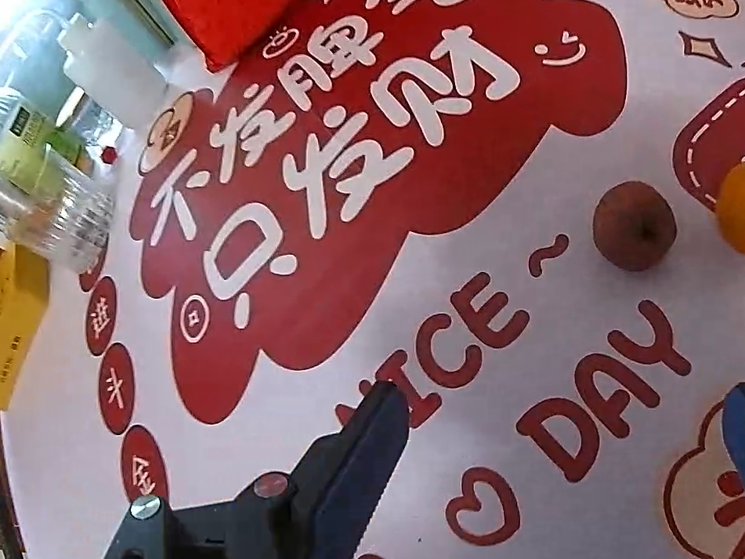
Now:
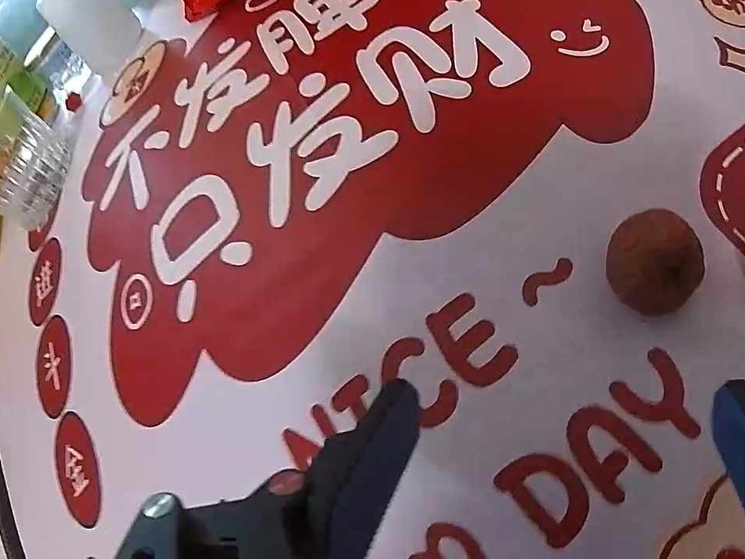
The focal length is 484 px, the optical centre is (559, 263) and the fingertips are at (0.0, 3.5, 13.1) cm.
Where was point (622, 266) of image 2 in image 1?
[607, 233]
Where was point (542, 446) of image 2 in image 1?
[555, 392]
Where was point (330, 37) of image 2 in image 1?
[344, 73]
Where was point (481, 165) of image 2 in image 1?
[485, 166]
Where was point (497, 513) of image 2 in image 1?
[521, 455]
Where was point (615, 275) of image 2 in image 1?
[602, 242]
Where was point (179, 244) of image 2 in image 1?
[230, 264]
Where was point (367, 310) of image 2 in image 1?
[400, 296]
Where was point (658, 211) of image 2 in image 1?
[630, 183]
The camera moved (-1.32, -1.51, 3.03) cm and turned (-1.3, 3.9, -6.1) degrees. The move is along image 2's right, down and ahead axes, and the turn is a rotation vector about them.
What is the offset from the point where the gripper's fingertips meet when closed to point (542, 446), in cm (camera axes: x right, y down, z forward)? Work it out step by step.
Match in image 1: (555, 392)
Lens distortion: too large to triangulate
Depth ≈ 14.6 cm
Right of the camera ≈ -0.5 cm
Down from the camera ≈ 5.8 cm
Offset = (right, down, depth) − fingertips = (-0.5, 5.8, 14.6) − (0.0, 3.5, 13.1) = (-0.5, 2.3, 1.5) cm
Between the fingers? no
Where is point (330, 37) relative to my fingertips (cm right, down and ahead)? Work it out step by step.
Match in image 1: (344, 73)
Lens distortion: too large to triangulate
Depth ≈ 21.8 cm
Right of the camera ≈ -12.3 cm
Down from the camera ≈ -12.1 cm
Offset = (right, down, depth) − fingertips = (-12.3, -12.1, 21.8) − (0.0, 3.5, 13.1) = (-12.3, -15.6, 8.7) cm
Between the fingers? no
